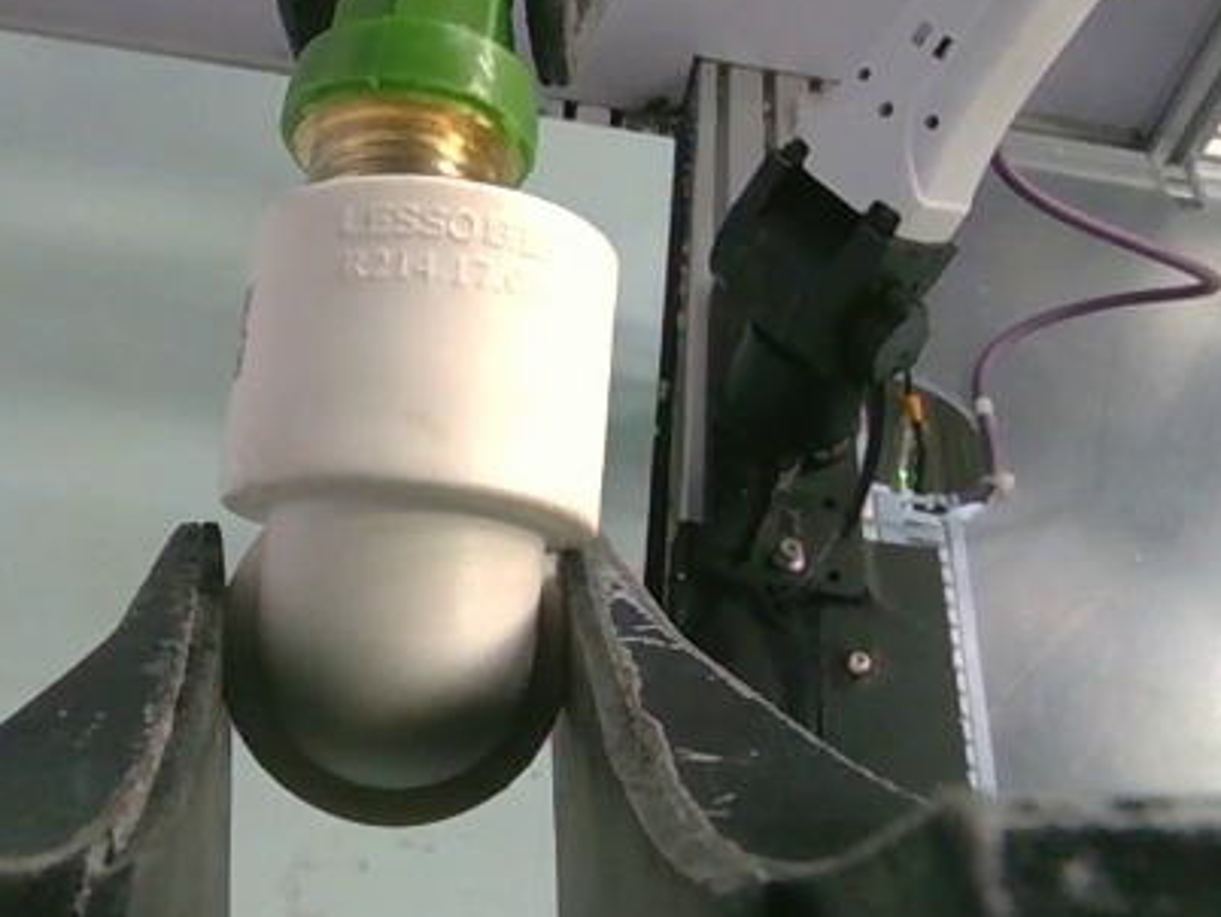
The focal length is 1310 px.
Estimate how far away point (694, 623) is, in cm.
55.2
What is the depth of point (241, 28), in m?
0.88
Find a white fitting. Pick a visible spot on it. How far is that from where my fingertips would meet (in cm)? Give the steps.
Where the fingertips would meet: at (418, 550), depth ≈ 14.9 cm
White fitting: at (417, 420), depth ≈ 11.4 cm
Forward = object depth - fingertip depth = 11.4 - 14.9 = -3.5 cm
Right of the fingertips ≈ 0.0 cm
Down from the fingertips ≈ -1.5 cm
Total distance = sqrt(forward^2 + right^2 + down^2) = sqrt((-3.5)^2 + 0.0^2 + (-1.5)^2) = 3.8 cm
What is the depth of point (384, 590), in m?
0.12
